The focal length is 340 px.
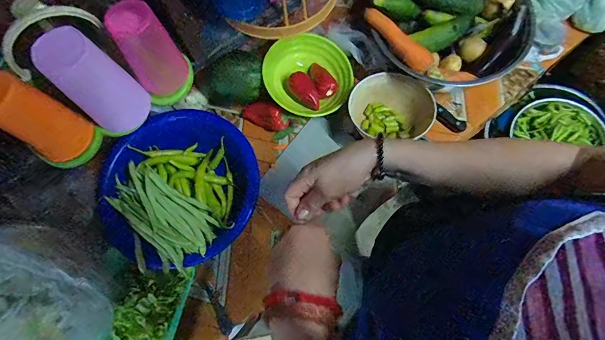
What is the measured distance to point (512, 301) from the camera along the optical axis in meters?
0.18

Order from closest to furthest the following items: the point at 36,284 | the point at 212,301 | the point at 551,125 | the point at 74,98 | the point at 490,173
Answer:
1. the point at 490,173
2. the point at 74,98
3. the point at 36,284
4. the point at 212,301
5. the point at 551,125

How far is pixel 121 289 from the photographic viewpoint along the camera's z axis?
529mm

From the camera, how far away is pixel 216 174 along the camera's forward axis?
640 mm

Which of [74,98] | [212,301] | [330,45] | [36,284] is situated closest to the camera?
[74,98]

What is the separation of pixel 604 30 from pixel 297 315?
33.68 inches

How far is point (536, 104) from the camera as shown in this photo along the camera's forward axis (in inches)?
30.93

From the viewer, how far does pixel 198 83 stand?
64.6 cm

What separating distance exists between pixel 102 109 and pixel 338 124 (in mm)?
399

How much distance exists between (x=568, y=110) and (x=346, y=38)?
54.2cm

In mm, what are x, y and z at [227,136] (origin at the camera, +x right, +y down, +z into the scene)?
(-132, -59, 598)

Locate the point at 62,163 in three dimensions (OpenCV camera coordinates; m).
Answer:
(-0.319, -0.008, 0.451)

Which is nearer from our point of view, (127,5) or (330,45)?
(127,5)

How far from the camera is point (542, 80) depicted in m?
0.80

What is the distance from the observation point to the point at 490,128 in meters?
0.83

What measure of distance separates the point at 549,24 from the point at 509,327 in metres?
0.72

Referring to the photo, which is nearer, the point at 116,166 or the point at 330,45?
the point at 116,166

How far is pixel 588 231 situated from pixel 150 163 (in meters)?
0.58

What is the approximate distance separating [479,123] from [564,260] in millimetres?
590

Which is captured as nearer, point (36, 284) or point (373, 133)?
point (36, 284)

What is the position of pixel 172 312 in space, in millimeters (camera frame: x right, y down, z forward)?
(-212, 232, 555)

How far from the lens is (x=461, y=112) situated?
2.206 feet

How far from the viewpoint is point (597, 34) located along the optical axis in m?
0.70
